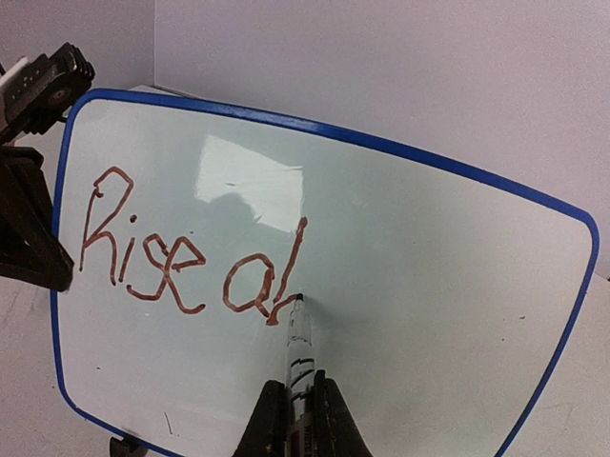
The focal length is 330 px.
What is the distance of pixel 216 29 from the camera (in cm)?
58.4

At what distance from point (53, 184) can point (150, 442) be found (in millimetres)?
372

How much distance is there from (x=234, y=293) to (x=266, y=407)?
76mm

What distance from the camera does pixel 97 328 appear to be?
157 mm

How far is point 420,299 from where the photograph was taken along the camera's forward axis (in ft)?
0.463

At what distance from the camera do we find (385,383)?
14.9cm

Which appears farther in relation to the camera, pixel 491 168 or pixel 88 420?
pixel 491 168

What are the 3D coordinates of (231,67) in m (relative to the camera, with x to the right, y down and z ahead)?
(-0.140, -0.339, 0.621)

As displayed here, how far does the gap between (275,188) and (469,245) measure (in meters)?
0.090

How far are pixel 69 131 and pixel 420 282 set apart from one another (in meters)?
0.193

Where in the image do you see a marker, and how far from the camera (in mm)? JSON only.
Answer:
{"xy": [298, 333], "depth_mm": 117}

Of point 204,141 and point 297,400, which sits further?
point 204,141

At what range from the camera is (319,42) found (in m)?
0.512

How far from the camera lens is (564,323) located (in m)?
0.136

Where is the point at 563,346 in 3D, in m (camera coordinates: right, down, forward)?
(0.152, 0.067, 0.138)

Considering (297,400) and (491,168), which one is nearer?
(297,400)

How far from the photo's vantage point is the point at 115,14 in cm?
53.8

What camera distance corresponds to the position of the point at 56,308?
0.158 m
